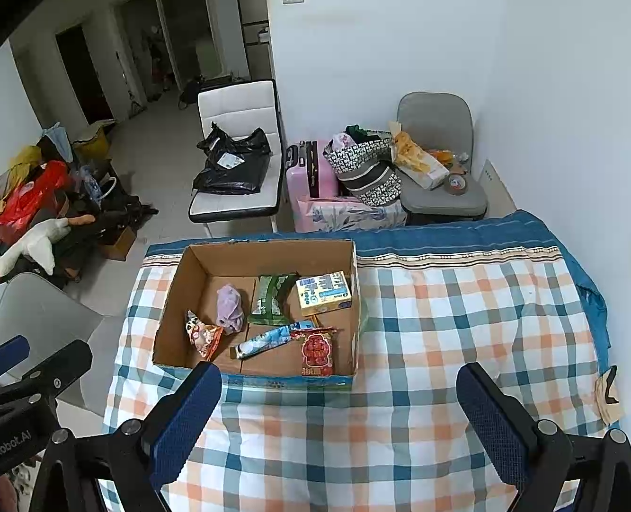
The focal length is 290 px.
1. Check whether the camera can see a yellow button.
no
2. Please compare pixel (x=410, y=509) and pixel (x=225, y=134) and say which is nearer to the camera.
The nearer one is pixel (x=410, y=509).
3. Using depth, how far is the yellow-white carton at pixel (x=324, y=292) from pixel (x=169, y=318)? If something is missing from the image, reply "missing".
Close to 29 cm.
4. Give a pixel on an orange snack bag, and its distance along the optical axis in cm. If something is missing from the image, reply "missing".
(x=201, y=337), 49 cm
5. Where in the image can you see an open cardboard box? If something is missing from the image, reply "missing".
(x=174, y=291)
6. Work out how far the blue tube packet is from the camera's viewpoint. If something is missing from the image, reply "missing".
Close to 51 cm.
